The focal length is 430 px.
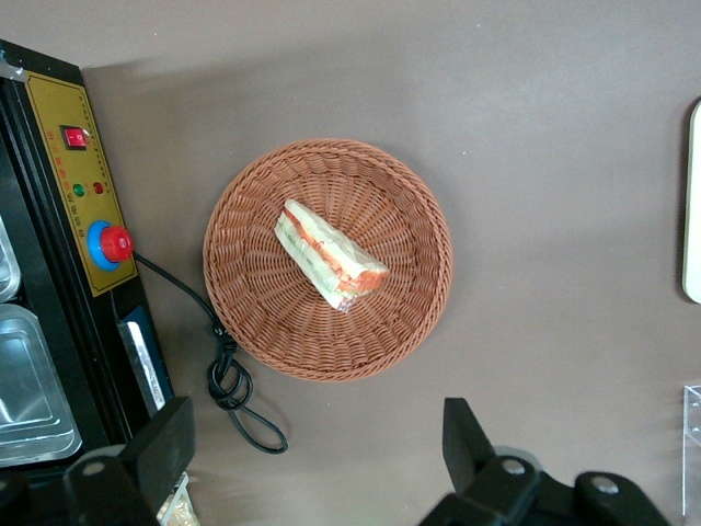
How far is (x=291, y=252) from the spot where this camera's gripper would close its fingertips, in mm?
333

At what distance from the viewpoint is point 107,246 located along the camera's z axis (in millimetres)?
471

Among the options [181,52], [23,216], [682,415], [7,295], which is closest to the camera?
[23,216]

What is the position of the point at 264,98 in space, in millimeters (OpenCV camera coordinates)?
(-107, -205, 509)

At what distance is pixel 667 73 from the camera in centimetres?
49.6

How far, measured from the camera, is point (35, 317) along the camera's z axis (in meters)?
0.455

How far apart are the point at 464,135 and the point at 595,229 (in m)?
0.209

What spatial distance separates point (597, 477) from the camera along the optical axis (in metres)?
0.099

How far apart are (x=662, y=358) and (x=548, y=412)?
170mm

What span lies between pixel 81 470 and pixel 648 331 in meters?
0.665

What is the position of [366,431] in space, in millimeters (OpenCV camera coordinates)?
(19, 237, 618)

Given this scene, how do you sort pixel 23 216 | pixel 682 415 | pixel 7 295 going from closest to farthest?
pixel 23 216 < pixel 7 295 < pixel 682 415

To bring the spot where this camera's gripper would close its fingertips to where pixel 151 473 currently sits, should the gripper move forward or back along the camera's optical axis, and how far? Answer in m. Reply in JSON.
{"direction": "back", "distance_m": 0.046}

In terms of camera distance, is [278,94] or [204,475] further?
[204,475]

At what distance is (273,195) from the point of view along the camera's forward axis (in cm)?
52.2

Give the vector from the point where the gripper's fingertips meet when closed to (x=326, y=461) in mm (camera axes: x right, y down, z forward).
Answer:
(-27, 236, 468)

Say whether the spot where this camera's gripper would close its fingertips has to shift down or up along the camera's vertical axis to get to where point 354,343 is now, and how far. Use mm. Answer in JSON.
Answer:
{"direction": "down", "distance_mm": 46}

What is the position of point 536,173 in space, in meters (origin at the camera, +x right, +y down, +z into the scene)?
(0.227, -0.118, 0.525)

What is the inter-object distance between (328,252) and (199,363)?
285 millimetres

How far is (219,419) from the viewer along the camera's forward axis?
617 mm

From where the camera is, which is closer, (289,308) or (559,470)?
(289,308)

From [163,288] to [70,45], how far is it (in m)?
0.309

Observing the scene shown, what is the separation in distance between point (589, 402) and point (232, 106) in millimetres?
625

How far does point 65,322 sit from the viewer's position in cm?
41.6

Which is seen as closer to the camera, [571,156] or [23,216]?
[23,216]

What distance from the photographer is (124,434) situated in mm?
478

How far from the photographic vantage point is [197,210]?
543 mm
